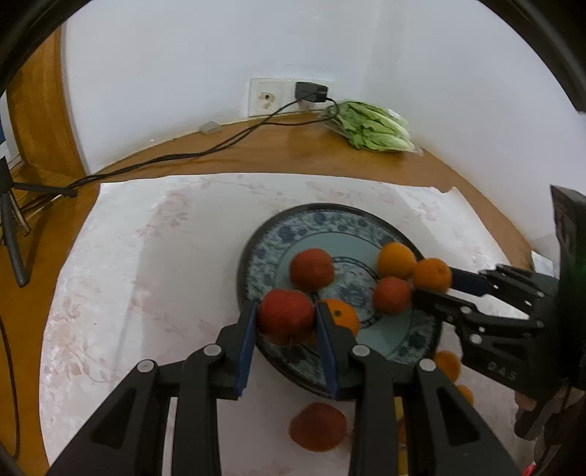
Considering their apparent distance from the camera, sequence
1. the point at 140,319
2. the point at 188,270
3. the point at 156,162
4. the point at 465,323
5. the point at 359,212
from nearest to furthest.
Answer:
the point at 465,323 → the point at 140,319 → the point at 188,270 → the point at 359,212 → the point at 156,162

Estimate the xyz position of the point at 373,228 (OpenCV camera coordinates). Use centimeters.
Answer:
(9.1, -2.2, 21.5)

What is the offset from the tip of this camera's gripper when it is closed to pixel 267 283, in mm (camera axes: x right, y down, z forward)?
(-12, -10, 35)

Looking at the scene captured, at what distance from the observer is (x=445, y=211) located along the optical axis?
28.5 cm

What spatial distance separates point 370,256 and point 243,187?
0.16m

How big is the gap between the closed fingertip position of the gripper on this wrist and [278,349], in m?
0.03

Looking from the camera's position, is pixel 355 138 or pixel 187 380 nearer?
pixel 187 380

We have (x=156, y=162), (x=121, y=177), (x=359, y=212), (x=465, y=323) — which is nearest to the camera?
(x=465, y=323)

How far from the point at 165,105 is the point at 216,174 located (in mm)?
187

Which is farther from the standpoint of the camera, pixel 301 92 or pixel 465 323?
pixel 301 92

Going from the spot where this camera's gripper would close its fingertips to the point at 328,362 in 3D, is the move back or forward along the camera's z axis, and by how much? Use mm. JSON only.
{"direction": "back", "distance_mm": 51}

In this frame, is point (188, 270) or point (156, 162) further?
point (156, 162)

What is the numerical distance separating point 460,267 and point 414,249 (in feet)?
0.31

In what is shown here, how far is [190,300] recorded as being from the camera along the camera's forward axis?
0.505 feet

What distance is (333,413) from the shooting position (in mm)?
96

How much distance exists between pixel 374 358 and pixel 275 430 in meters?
0.09

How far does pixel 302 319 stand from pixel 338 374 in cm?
3.9

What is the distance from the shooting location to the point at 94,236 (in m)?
0.17

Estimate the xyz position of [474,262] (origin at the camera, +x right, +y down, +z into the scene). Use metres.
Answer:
(0.258, 0.016, 0.225)

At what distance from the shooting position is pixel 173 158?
0.28 m

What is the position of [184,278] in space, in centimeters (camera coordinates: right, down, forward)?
(-7.8, 2.2, 16.4)

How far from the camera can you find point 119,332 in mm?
125

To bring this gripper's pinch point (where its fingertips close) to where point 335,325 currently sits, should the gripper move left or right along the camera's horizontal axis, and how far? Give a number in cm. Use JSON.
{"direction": "right", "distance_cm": 2.3}

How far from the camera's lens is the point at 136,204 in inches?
8.22

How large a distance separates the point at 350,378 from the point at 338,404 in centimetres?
7.8

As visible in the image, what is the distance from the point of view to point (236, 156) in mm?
304

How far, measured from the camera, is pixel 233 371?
0.07 metres
